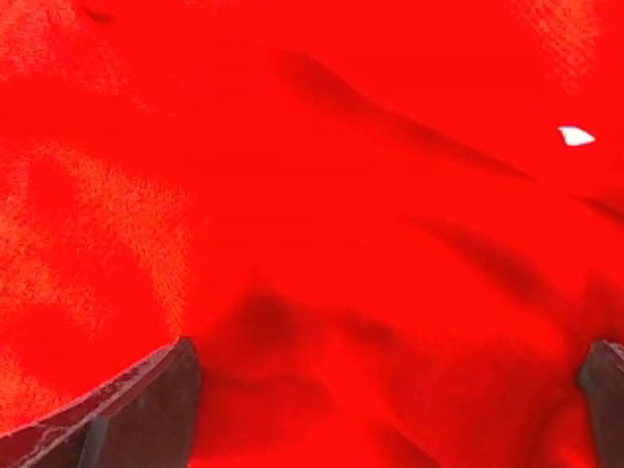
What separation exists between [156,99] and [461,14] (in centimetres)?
5.9

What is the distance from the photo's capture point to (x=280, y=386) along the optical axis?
155 mm

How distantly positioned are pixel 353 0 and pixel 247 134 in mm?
32

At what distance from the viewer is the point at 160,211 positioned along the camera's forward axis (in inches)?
5.97

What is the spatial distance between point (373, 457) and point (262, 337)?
0.106ft

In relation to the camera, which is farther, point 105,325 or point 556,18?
point 105,325

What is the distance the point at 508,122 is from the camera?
0.138 m

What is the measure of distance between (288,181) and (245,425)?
0.162ft

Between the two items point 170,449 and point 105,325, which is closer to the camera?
point 170,449

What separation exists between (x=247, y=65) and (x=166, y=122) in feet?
0.063

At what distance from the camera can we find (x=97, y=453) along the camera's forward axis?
0.103 m

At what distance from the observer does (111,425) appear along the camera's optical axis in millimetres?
108

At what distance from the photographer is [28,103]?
0.509ft

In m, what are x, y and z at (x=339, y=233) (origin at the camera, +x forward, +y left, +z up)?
(0.151, -0.006, 0.000)

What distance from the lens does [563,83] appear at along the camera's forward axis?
13.4cm

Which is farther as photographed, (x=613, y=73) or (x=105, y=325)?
(x=105, y=325)

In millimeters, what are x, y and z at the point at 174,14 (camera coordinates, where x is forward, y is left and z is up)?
(147, 25, 40)

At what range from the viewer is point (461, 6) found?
0.448 feet

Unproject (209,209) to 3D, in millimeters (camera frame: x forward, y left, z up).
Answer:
(152, 19, 5)

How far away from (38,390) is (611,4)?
0.133 m

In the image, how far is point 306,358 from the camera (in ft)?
0.504
